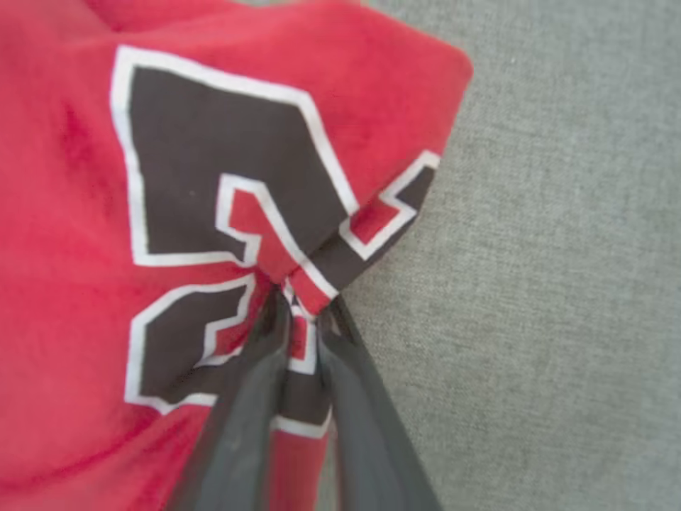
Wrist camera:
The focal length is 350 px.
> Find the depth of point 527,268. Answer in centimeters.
10.1 cm
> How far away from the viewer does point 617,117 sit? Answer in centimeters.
10.7 cm
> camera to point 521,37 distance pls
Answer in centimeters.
10.8 cm
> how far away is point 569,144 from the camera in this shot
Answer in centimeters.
10.5 cm
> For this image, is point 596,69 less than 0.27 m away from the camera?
yes
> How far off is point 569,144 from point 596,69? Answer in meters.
0.025 m
